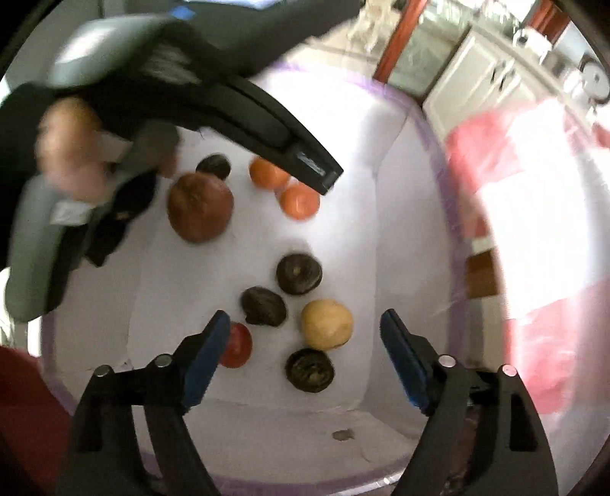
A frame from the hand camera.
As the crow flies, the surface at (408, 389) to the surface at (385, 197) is 195 millimeters.
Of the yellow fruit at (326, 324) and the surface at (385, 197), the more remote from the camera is the surface at (385, 197).
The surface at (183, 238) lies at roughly 207 millimeters from the camera.
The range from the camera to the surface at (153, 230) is 206 millimeters.
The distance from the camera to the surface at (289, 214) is 237 millimeters.
